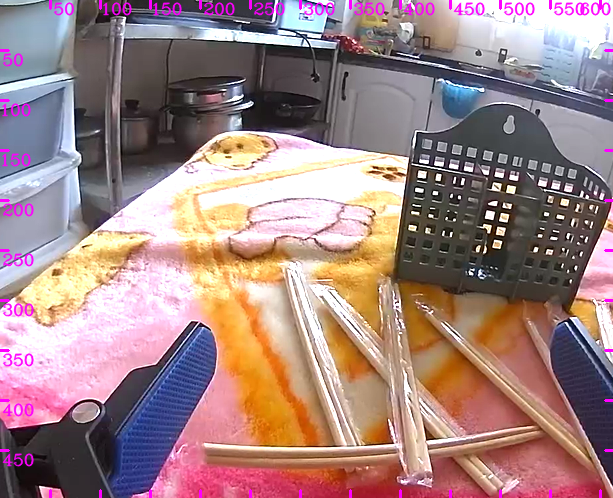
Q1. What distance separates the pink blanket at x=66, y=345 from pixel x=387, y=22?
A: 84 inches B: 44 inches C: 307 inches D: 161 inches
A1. A

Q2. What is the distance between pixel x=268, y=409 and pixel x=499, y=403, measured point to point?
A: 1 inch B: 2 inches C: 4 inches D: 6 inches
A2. D

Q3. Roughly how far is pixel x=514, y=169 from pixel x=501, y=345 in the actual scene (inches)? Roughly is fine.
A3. 7 inches

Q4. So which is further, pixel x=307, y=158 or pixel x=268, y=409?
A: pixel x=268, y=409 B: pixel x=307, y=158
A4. B

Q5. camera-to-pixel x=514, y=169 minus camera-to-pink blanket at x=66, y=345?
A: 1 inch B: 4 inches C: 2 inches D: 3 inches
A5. B

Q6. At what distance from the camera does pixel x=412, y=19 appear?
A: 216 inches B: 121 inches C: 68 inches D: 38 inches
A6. C

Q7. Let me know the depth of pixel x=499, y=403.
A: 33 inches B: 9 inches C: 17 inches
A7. B

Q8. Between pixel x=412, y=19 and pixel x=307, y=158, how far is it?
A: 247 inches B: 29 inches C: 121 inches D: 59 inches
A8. D

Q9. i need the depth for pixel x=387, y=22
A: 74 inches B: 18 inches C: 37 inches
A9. A

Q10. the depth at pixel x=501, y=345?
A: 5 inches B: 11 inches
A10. B

